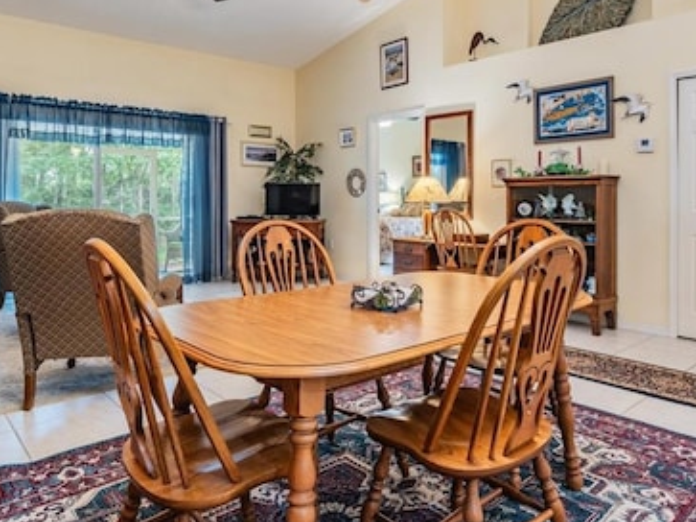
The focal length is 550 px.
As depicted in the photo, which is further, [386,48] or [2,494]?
[386,48]

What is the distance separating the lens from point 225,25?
5983 millimetres

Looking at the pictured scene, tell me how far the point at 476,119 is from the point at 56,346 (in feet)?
13.1

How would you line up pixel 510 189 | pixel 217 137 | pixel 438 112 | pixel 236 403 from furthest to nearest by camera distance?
1. pixel 217 137
2. pixel 438 112
3. pixel 510 189
4. pixel 236 403

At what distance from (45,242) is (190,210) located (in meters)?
4.20

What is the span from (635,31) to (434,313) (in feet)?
11.7

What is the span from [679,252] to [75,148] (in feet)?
19.5

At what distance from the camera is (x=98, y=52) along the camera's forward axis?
5946mm

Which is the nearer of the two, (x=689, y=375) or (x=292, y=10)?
(x=689, y=375)

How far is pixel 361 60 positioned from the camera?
21.1 feet

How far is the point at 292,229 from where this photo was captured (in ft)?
9.41

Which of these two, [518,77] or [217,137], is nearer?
[518,77]

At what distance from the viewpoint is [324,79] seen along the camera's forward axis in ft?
23.0

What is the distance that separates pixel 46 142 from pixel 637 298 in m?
5.91

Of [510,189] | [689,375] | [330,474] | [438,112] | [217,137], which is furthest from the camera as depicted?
[217,137]

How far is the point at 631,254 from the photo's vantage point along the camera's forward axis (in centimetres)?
429

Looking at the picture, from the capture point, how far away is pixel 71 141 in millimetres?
5911

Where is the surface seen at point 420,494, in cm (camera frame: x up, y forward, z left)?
(-82, 204, -26)

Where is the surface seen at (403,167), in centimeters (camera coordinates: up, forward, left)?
(140, 800, -83)

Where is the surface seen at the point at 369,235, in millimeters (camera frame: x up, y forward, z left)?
(341, 6665, -265)

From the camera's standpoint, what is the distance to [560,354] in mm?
1917

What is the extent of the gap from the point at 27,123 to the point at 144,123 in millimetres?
1170

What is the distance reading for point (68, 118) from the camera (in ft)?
19.1
